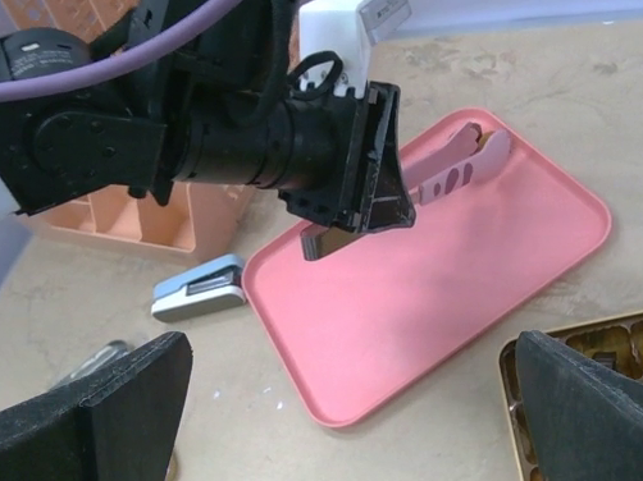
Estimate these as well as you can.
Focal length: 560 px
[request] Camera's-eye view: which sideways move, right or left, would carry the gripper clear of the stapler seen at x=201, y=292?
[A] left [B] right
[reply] [B] right
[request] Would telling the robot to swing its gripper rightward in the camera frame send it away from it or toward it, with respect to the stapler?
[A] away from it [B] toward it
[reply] [A] away from it
